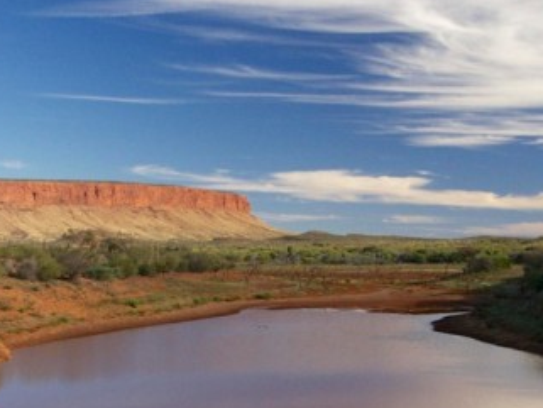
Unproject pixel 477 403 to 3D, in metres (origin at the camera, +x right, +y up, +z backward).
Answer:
(4.77, -4.61, -18.84)

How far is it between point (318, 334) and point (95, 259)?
20635 mm

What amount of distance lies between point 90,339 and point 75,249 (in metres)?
18.1

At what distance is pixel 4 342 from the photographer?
103 feet

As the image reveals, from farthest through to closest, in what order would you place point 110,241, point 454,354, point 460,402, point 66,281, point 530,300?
point 110,241, point 66,281, point 530,300, point 454,354, point 460,402

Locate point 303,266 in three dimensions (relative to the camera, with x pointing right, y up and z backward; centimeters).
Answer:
(281, -541, -7149)

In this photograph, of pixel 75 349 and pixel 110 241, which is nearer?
pixel 75 349

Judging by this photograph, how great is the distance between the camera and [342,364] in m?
25.7

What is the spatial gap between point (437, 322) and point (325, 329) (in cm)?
587

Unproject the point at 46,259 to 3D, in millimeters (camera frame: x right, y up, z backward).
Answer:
(-11764, -2964, -44723)

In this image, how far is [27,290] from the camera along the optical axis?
131ft

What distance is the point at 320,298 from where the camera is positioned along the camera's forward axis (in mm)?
52208

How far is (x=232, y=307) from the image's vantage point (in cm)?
4739

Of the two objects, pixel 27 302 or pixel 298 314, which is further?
pixel 298 314

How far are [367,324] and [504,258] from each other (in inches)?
1175

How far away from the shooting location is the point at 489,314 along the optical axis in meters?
38.3

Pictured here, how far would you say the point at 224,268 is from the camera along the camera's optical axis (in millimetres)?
62782

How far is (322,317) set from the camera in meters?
42.8

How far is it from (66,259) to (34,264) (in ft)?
12.0

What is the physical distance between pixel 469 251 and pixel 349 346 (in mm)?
50584

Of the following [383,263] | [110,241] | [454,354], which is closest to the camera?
[454,354]

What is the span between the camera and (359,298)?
52.1 meters

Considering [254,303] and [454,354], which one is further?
[254,303]
